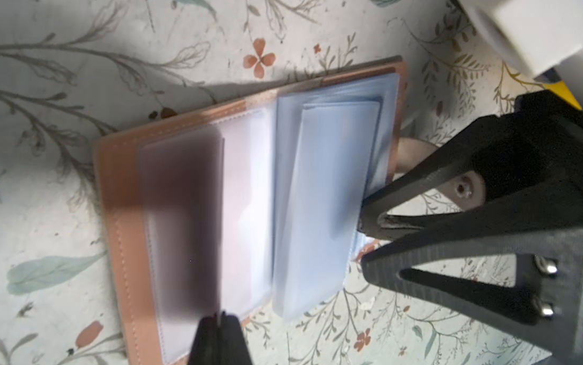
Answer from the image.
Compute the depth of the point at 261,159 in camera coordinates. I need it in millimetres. 151 mm from the camera.
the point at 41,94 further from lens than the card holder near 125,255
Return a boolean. False
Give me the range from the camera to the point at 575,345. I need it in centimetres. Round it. I'd estimate 16 cm.
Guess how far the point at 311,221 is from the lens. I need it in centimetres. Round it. Somewhere near 18 cm.
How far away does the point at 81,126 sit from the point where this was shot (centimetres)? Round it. 10 cm.
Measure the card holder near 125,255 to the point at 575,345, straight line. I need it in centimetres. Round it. Approximately 17 cm.
